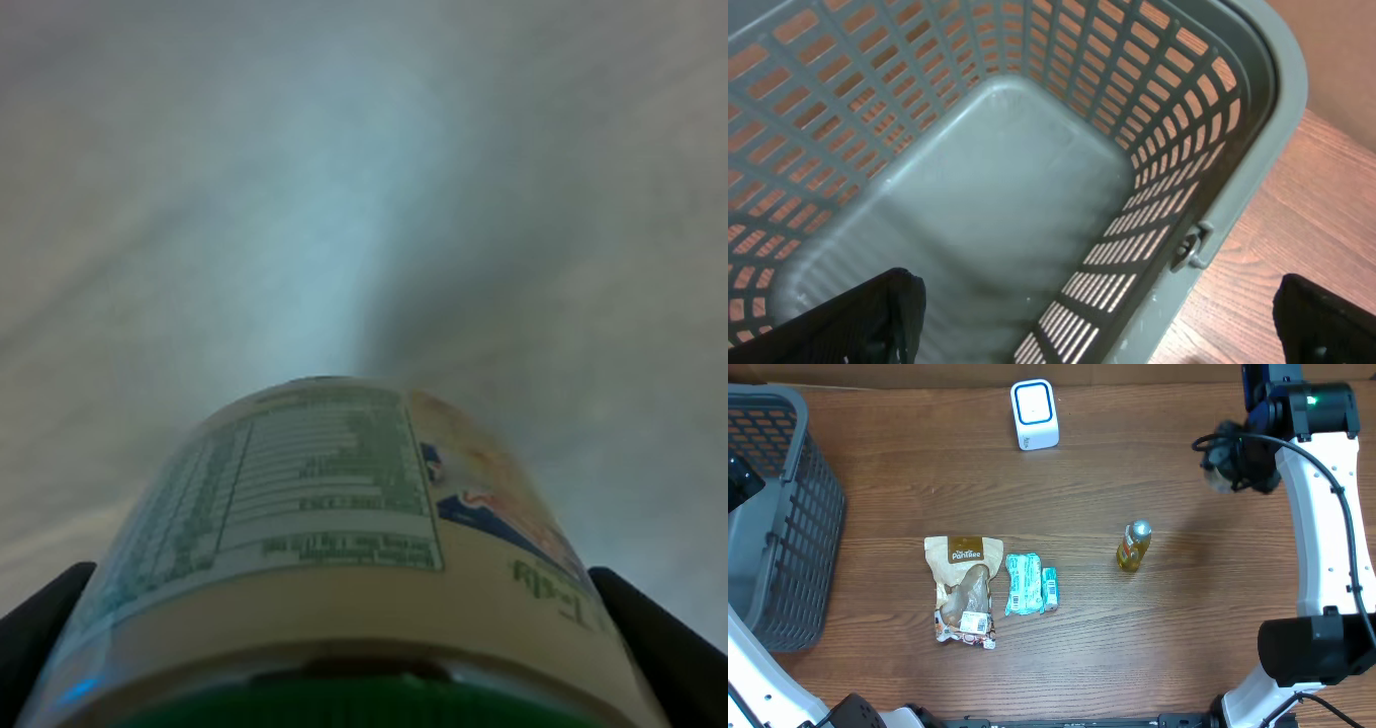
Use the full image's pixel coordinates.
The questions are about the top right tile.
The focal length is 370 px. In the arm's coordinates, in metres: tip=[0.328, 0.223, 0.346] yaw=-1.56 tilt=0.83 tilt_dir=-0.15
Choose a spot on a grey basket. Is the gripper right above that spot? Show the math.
Grey basket: pixel (1266, 45)
Spot straight below the gripper: (1040, 296)
Error right in the image ≈ 0.120 m
Error up in the image ≈ 0.147 m
Image right, in the arm's axes = (cos(yaw), sin(yaw)) = (cos(-1.56), sin(-1.56)) = (0.011, -1.000)
Image up, in the arm's axes = (-sin(yaw), cos(yaw)) = (1.000, 0.011)
Move = error right × image right + error up × image up = 0.120 × (0.011, -1.000) + 0.147 × (1.000, 0.011) = (0.148, -0.118) m
Goal = tip + move = (0.328, 0.223) + (0.148, -0.118) = (0.476, 0.105) m
Distance to move = √(0.148² + (-0.118)²) = 0.189 m
Lined up (within 0.02 m)? 0.189 ≥ 0.02, so no
